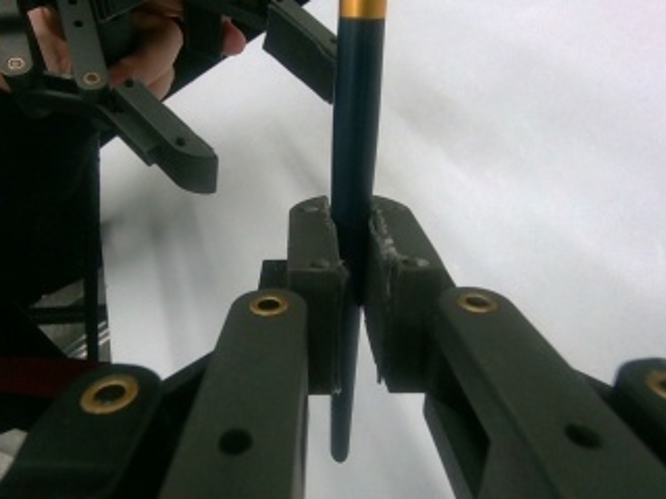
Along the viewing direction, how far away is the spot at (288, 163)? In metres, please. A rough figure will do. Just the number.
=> 0.30
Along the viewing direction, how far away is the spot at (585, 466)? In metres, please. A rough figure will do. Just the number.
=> 0.05
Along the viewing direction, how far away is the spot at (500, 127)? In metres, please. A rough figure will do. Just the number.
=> 0.24
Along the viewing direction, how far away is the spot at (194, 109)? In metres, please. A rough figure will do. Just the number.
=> 0.41
